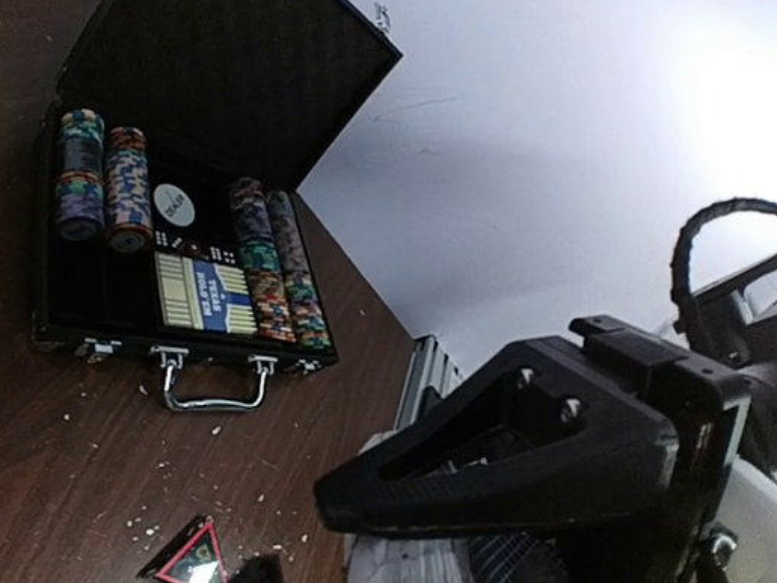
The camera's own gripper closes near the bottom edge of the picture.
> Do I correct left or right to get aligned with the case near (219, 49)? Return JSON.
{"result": "left"}
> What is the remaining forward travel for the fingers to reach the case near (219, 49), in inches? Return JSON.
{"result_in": 15.3}
